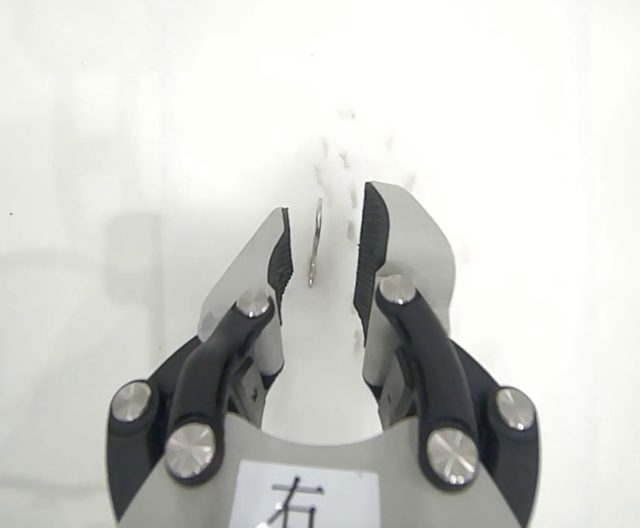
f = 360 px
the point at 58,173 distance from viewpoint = 127 mm
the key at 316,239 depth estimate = 142 mm
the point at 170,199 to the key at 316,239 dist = 59 mm
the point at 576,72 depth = 150 mm
